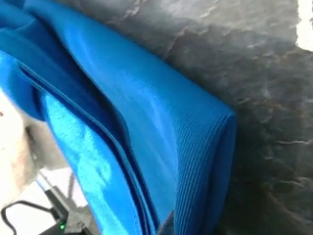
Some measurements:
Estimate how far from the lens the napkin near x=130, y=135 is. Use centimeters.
14.4 centimeters.
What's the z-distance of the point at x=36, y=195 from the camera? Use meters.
0.639 meters.
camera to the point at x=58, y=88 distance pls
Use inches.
5.7 inches.
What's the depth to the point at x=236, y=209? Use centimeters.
12.3 centimeters.
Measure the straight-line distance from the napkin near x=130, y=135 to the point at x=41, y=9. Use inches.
2.4 inches.
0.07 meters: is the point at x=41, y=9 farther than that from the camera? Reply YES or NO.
YES.
